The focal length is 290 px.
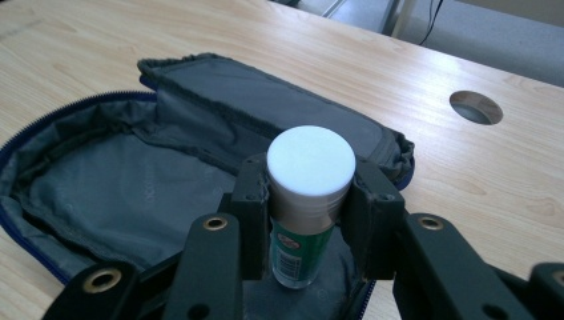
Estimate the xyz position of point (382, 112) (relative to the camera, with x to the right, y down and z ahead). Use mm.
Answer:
(94, -44, 270)

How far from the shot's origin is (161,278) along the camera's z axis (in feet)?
0.214

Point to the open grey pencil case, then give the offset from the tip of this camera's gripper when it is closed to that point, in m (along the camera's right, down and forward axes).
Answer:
(135,194), offset (-0.106, 0.016, 0.078)

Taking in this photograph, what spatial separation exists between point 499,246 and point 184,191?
0.216m

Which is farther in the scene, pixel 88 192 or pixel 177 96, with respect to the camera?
pixel 177 96

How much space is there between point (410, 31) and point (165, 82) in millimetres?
1655

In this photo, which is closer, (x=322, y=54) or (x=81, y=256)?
(x=81, y=256)

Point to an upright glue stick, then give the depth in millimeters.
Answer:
(306,200), 80 millimeters

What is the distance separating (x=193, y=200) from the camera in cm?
19.3

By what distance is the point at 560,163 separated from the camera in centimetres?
24.1

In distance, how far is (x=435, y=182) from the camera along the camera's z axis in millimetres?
223

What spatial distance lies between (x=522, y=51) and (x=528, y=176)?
1.751m

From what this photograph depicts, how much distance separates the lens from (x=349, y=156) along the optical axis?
8.7 centimetres

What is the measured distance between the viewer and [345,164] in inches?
3.35

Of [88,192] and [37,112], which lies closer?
[88,192]

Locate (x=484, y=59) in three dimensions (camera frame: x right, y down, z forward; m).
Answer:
(1.020, -0.503, 1.439)

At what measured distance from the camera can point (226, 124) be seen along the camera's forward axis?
0.199 metres

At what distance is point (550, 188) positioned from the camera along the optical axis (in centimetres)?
22.5

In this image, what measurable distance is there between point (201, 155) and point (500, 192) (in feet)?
0.751
